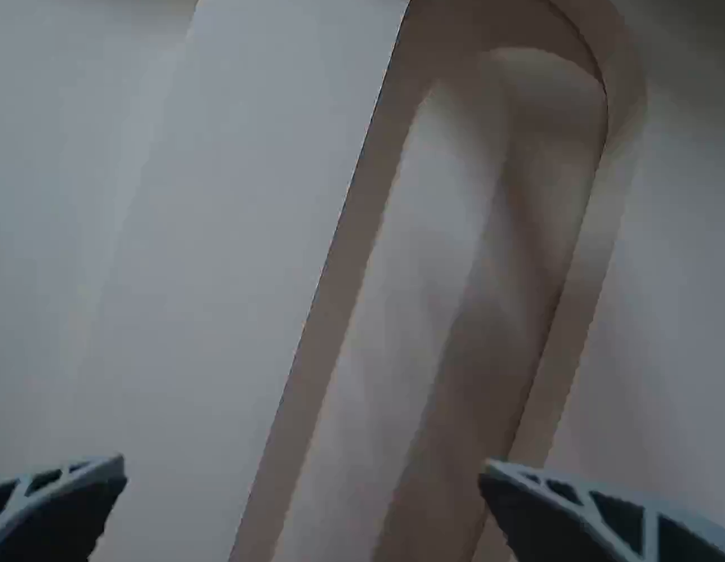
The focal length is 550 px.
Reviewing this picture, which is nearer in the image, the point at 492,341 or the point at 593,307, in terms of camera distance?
the point at 593,307

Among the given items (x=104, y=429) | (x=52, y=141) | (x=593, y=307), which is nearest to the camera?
(x=104, y=429)

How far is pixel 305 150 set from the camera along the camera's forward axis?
4.443 feet

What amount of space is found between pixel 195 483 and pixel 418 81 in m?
1.29

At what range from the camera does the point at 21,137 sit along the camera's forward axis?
1.32m

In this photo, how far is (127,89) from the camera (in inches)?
54.85

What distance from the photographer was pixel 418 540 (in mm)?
1653

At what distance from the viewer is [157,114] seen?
1.41 metres

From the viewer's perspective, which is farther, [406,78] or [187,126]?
[406,78]

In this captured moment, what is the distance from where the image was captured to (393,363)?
5.333ft

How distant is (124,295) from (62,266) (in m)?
0.26

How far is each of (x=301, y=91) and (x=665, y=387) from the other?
1.38 m

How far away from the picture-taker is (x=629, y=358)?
1.62 meters

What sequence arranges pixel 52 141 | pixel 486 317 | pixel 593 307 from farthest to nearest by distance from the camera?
pixel 486 317, pixel 593 307, pixel 52 141

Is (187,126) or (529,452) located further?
(529,452)

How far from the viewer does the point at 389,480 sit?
162.5 cm

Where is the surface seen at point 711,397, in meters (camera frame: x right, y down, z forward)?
(1.131, 0.368, 1.719)

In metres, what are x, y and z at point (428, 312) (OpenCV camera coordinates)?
(0.203, 0.093, 1.654)

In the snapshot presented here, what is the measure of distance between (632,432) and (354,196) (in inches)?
42.84

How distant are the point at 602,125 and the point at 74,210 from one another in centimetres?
164.7

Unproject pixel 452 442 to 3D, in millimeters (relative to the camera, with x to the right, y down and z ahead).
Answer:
(284, 495, 1678)

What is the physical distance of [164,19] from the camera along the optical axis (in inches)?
55.82

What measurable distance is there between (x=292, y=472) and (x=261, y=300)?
0.55 meters
